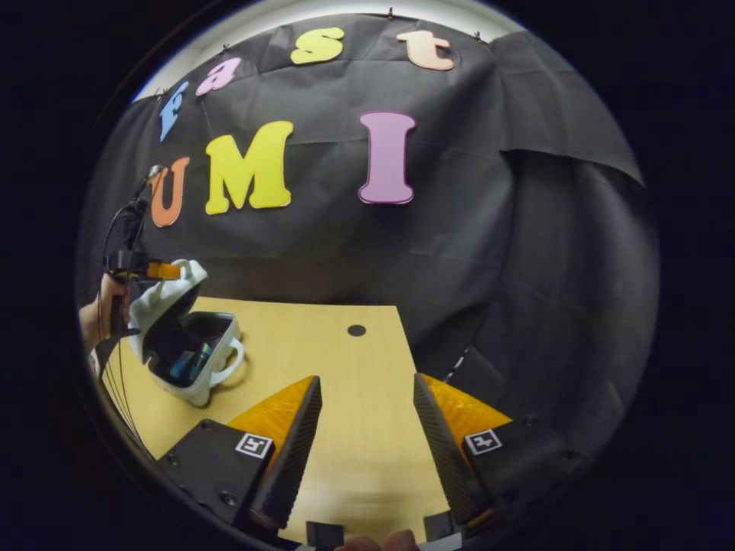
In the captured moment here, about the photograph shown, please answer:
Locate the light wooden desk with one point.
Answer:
(335, 398)

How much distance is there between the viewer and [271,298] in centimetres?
84.9

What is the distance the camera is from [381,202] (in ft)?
2.40

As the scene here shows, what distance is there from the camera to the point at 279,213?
0.74 metres

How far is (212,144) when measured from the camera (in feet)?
2.00

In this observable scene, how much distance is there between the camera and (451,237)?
79.1 centimetres

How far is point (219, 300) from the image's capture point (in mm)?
829

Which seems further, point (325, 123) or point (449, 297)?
point (449, 297)

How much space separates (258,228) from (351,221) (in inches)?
11.95

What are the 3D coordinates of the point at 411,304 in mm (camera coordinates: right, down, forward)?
(156, 111, 871)

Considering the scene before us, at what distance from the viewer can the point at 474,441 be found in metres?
0.06

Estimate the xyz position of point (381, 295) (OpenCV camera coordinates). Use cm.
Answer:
(4.9, 7.3, 85.4)

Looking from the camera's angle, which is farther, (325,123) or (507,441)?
(325,123)

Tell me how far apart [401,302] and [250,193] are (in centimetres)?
65.8

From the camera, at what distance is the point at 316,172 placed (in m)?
0.69

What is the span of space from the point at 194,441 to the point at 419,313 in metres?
0.87

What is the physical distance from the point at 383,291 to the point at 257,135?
0.73 m

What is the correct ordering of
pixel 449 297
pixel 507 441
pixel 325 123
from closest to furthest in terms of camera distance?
pixel 507 441 → pixel 325 123 → pixel 449 297
